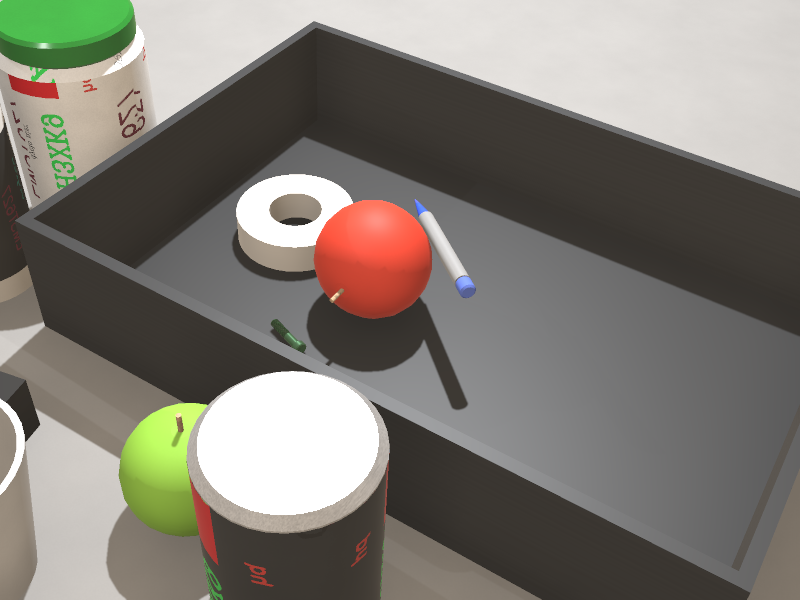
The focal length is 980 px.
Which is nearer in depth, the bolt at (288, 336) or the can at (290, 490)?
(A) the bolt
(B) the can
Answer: B
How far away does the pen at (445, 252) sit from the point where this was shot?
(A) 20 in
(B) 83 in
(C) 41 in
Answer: A
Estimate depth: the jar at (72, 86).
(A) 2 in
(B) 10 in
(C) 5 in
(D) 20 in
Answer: D
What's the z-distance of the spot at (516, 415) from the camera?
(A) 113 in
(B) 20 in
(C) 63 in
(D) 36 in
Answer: B
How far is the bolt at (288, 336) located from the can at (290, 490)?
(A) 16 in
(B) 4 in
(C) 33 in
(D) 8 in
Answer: D
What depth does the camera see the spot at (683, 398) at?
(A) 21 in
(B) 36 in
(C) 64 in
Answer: A
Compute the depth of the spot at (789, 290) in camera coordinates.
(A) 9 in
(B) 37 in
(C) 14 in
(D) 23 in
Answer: D
